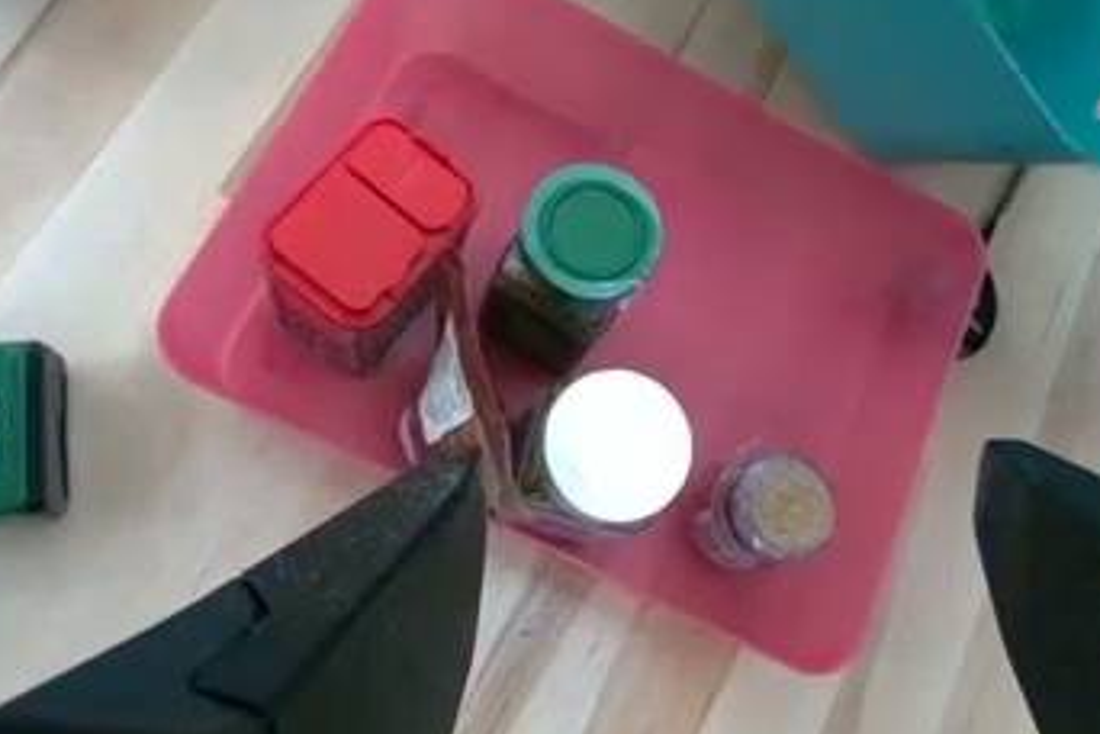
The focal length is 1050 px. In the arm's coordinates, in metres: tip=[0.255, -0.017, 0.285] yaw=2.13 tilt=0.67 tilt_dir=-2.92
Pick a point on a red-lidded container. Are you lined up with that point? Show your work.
Red-lidded container: at (371, 223)
Spot straight below the gripper: (465, 568)
Gap right in the picture ~ -0.042 m
Gap up in the picture ~ 0.102 m
Picture right, in the arm's axes = (cos(yaw), sin(yaw)) = (cos(2.13), sin(2.13)) = (-0.531, 0.848)
Picture up, in the arm's axes = (-sin(yaw), cos(yaw)) = (-0.848, -0.531)
Move = gap right * picture right + gap up * picture up = -0.042 * (-0.531, 0.848) + 0.102 * (-0.848, -0.531) = (-0.064, -0.090) m
New position = tip + move = (0.255, -0.017) + (-0.064, -0.090) = (0.191, -0.107) m
Length of the move = sqrt((-0.064)**2 + (-0.090)**2) = 0.110 m
Lined up (within 0.02 m)? 0.110 >= 0.02, so no
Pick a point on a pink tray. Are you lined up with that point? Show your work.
Pink tray: at (796, 320)
Spot straight below the gripper: (465, 568)
Gap right in the picture ~ 0.136 m
Gap up in the picture ~ 0.105 m
Picture right, in the arm's axes = (cos(yaw), sin(yaw)) = (cos(2.13), sin(2.13)) = (-0.531, 0.848)
Picture up, in the arm's axes = (-sin(yaw), cos(yaw)) = (-0.848, -0.531)
Move = gap right * picture right + gap up * picture up = 0.136 * (-0.531, 0.848) + 0.105 * (-0.848, -0.531) = (-0.161, 0.060) m
New position = tip + move = (0.255, -0.017) + (-0.161, 0.060) = (0.094, 0.043) m
Length of the move = sqrt((-0.161)**2 + 0.060**2) = 0.172 m
Lined up (within 0.02 m)? 0.172 >= 0.02, so no
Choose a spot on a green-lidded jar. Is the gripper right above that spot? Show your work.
Green-lidded jar: at (580, 262)
Spot straight below the gripper: (465, 568)
Gap right in the picture ~ 0.020 m
Gap up in the picture ~ 0.087 m
Picture right, in the arm's axes = (cos(yaw), sin(yaw)) = (cos(2.13), sin(2.13)) = (-0.531, 0.848)
Picture up, in the arm's axes = (-sin(yaw), cos(yaw)) = (-0.848, -0.531)
Move = gap right * picture right + gap up * picture up = 0.020 * (-0.531, 0.848) + 0.087 * (-0.848, -0.531) = (-0.084, -0.029) m
New position = tip + move = (0.255, -0.017) + (-0.084, -0.029) = (0.171, -0.046) m
Length of the move = sqrt((-0.084)**2 + (-0.029)**2) = 0.089 m
Lined up (within 0.02 m)? 0.089 >= 0.02, so no
